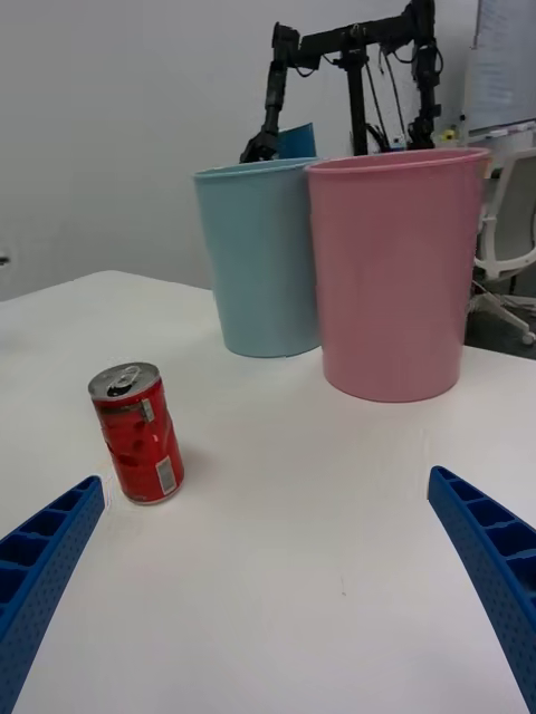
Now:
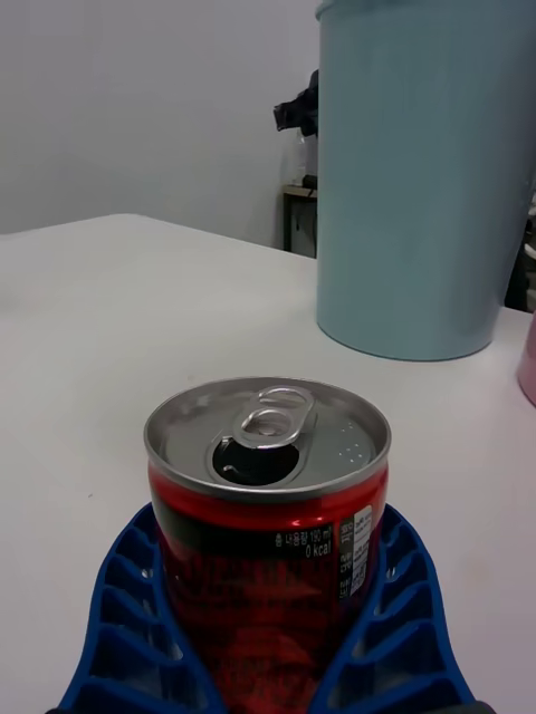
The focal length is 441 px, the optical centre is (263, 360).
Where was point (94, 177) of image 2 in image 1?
[85, 237]
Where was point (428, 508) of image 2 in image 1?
[244, 423]
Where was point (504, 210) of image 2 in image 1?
[299, 271]
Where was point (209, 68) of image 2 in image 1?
[174, 137]
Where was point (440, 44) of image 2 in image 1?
[240, 200]
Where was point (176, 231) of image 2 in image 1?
[146, 282]
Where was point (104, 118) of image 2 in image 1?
[90, 189]
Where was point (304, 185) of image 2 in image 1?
hidden
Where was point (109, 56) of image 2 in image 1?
[91, 140]
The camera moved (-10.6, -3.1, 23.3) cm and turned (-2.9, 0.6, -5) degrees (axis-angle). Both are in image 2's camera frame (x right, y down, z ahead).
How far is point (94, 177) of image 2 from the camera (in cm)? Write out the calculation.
Same point in image 1: (85, 237)
Lens distortion: small
Corrected for the turn = (85, 237) rotated by (2.9, -0.6, 5) degrees = (89, 196)
Disparity in y = 196 − 177 = 19 px
Pixels from centre = 196 − 360 = -164 px
Depth = (focal length × move down − pixels from centre × move ahead) / disparity = (441 × (-3.1) − (-164) × 23.3) / 19 = (-1367.1 − (-3821.2)) / 19 = 2454.1 / 19 = 129.2 cm
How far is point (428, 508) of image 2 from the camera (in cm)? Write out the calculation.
Same point in image 1: (244, 423)
Lens distortion: small
Corrected for the turn = (244, 423) rotated by (2.9, -0.6, 5) degrees = (235, 398)
Disparity in x = 235 − 428 = -193 px
Pixels from centre = 235 − 263 = -28 px
Depth = (focal length × move right − pixels from centre × move ahead) / disparity = (441 × (-10.6) − (-28) × 23.3) / (-193) = (-4674.6 − (-652.4)) / (-193) = -4022.2 / (-193) = 20.8 cm
